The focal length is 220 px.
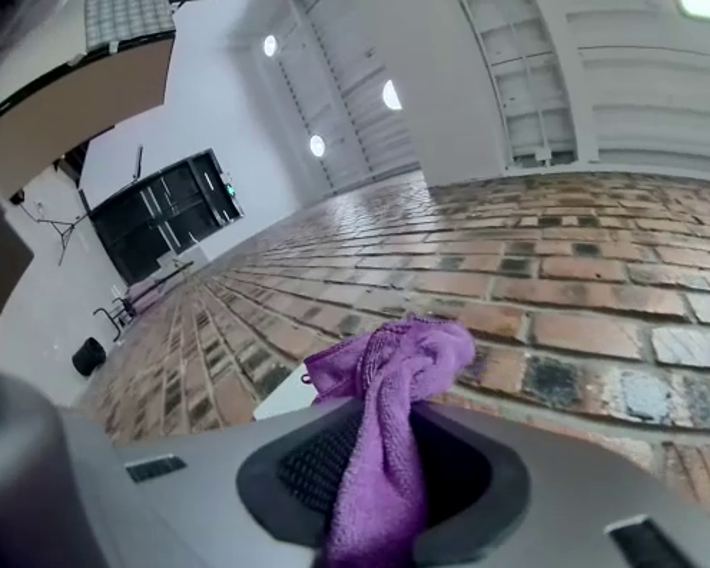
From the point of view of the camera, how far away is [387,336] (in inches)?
4.42

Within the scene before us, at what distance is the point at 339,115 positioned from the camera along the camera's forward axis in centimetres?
374.4

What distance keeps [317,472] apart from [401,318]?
0.704 ft

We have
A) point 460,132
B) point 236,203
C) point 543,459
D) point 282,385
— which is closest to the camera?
point 543,459

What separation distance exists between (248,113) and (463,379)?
5.824 m

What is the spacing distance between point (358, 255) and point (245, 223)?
4.476 meters

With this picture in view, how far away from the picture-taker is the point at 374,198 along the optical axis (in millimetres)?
1405

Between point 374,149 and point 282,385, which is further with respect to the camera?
point 374,149

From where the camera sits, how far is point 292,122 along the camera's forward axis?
431.4 centimetres

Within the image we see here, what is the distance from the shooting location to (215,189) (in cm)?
390.5

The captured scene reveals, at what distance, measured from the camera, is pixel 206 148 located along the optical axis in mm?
3627

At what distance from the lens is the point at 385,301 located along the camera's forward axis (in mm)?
314

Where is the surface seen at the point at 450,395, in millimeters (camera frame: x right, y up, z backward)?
(76, -91, -151)

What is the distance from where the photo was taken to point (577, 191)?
352mm

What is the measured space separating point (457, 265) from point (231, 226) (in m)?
4.761

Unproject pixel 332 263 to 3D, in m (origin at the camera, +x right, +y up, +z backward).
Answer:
(-0.058, 0.052, -0.560)

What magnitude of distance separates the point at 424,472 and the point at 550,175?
0.920 metres

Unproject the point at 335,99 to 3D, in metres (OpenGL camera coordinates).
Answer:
(-0.486, 3.629, -3.580)

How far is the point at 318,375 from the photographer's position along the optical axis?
128 millimetres

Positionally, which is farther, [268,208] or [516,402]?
[268,208]

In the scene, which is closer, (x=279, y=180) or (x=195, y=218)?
(x=195, y=218)

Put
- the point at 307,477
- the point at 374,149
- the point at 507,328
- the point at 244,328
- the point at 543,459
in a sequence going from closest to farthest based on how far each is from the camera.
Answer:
the point at 543,459 < the point at 307,477 < the point at 507,328 < the point at 244,328 < the point at 374,149

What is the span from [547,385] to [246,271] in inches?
45.85
